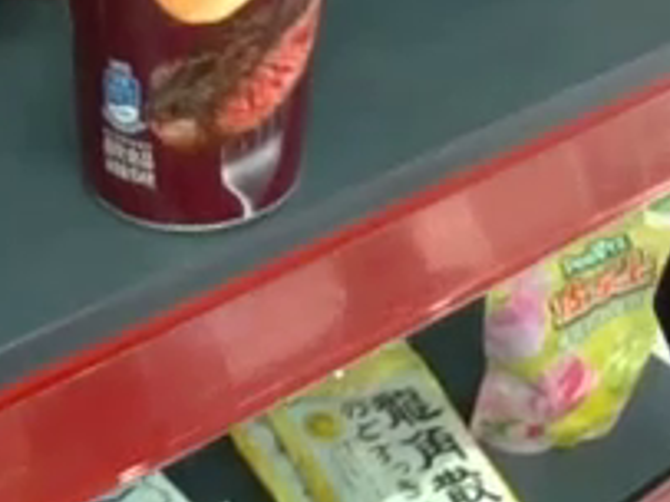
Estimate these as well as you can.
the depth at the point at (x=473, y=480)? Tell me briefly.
74.8 cm or so.
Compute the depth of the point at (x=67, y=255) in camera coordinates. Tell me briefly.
Approximately 29.6 cm.
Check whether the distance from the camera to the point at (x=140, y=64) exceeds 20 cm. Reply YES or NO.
YES.
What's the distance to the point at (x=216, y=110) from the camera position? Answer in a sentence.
It's 28.2 cm away.
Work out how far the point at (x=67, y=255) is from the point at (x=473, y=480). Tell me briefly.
Looks like 50.6 cm.
